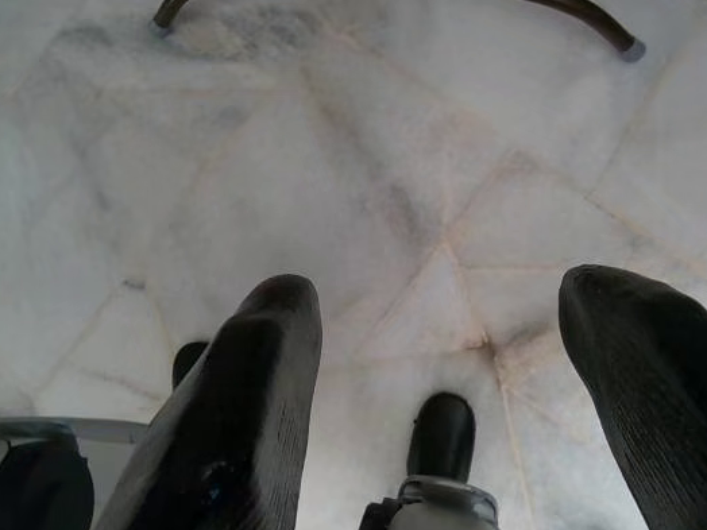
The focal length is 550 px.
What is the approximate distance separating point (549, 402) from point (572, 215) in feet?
0.735

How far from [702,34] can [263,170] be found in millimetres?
583

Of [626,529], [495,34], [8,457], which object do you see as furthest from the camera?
[495,34]

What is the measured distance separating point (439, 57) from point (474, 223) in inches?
8.94

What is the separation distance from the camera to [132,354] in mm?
733

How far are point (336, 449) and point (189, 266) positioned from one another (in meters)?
0.302

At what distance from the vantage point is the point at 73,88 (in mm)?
813

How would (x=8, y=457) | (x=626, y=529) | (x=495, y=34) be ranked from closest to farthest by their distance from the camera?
(x=8, y=457) < (x=626, y=529) < (x=495, y=34)

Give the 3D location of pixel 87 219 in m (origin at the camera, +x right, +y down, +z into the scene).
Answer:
(-0.365, -0.063, 0.772)

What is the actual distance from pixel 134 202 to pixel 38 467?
1.519 feet

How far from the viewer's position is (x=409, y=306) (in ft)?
2.192

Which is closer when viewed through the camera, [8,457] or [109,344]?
[8,457]

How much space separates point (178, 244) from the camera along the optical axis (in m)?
0.741

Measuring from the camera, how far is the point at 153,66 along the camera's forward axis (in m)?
0.786

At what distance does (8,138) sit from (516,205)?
72.8 centimetres

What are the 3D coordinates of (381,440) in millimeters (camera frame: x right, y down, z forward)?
(34, 208, 651)

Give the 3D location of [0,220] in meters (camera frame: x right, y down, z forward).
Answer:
(-0.496, -0.063, 0.799)

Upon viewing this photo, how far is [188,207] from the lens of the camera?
74.5 cm

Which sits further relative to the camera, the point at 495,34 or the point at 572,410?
the point at 495,34

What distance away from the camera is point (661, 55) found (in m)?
0.656

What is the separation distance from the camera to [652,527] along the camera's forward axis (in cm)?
7.2

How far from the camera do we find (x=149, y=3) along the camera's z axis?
2.645ft

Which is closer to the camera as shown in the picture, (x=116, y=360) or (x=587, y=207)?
(x=587, y=207)
